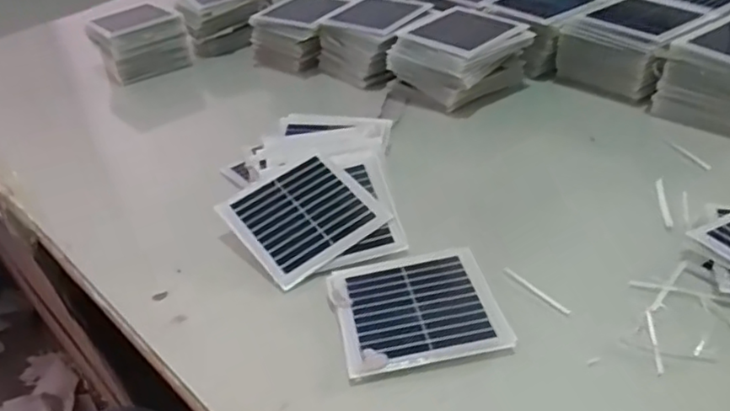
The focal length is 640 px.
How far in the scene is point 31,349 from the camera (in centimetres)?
151.2

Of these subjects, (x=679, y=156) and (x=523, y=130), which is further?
(x=523, y=130)

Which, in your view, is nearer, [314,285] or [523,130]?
[314,285]

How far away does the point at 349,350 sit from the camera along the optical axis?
37.5cm

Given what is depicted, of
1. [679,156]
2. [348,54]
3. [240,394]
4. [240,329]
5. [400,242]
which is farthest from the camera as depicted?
[348,54]

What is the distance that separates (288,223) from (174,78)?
0.44 metres

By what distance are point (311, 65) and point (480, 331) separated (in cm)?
48.3

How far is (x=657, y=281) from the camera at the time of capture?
0.40m

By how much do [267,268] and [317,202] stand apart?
0.220 feet

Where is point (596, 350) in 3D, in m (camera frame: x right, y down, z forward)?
(0.129, 0.081, 0.358)

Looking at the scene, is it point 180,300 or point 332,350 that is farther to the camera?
point 180,300

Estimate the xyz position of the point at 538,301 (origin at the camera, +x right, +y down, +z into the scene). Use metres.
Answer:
(0.107, 0.059, 0.397)

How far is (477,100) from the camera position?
64.9cm

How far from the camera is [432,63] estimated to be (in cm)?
59.9

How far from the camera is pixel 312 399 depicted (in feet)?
1.16

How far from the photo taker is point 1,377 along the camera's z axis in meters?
1.48

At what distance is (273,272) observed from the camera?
442 millimetres

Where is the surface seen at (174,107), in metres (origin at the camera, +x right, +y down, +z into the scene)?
(-0.249, -0.129, 0.844)

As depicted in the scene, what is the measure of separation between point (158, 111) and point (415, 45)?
1.267 feet

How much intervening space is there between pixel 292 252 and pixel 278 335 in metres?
0.07

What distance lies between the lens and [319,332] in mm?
393

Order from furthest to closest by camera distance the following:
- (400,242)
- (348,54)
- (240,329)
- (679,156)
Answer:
(348,54), (679,156), (400,242), (240,329)
